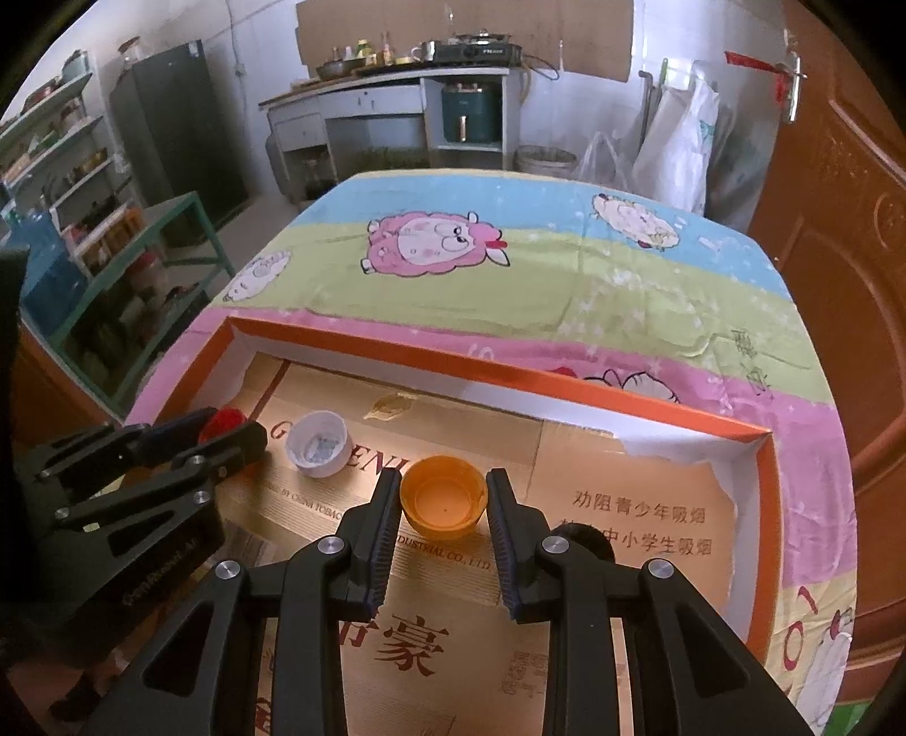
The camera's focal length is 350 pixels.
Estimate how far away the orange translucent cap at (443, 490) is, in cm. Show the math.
Real span ≈ 3.1 cm
Edges: (442, 454), (445, 540)
Span in the image = sqrt((445 - 442)^2 + (540 - 454)^2) = 86 px
Distance = focal length * real span / span in the image = 350 * 3.1 / 86 = 12.6 cm
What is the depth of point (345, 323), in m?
0.212
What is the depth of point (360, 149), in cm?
147.2
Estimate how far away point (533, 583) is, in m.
0.070
